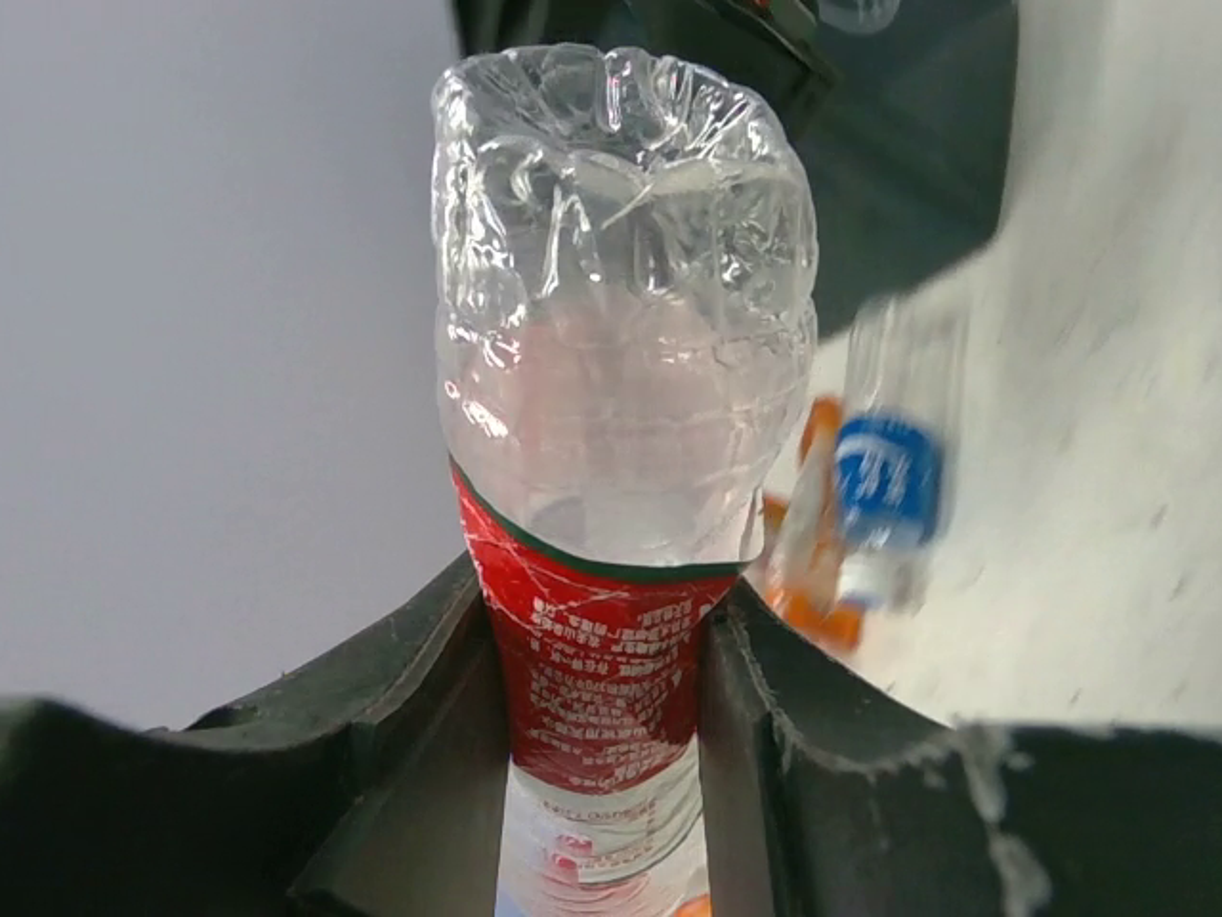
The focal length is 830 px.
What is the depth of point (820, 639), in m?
0.533
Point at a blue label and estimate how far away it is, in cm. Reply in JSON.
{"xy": [886, 457], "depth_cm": 50.3}
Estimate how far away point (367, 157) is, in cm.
76.1
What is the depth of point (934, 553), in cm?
50.7
